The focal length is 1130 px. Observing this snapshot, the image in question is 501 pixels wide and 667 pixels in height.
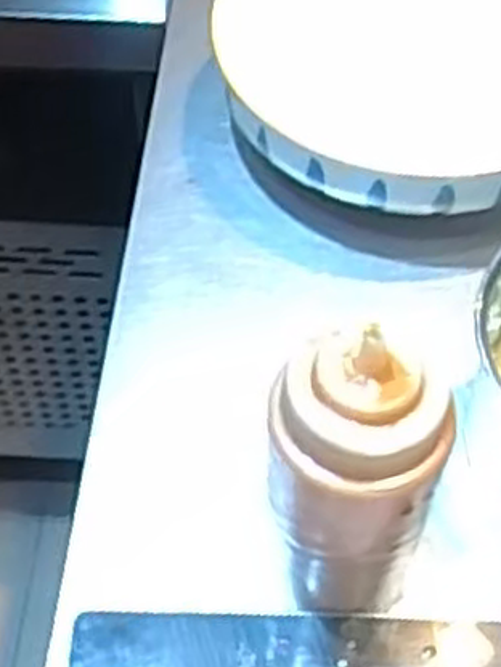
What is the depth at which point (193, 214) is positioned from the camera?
2.100 feet

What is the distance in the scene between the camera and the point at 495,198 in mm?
587

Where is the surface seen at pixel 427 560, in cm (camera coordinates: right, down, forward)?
(8.5, 10.9, 54.4)

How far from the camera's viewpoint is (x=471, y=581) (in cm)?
53.3

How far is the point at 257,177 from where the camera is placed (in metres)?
0.650

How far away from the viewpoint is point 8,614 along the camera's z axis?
1334 millimetres

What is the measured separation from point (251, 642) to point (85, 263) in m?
0.545

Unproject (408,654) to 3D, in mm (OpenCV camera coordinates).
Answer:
(64, 131, 463)

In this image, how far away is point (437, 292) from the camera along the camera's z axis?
24.05 inches

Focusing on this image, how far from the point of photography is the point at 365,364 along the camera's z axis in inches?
14.79

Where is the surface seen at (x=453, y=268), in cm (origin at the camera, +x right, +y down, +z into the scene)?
(11.0, -3.5, 61.4)

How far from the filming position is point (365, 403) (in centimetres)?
37.4

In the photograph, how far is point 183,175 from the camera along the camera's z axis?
653mm
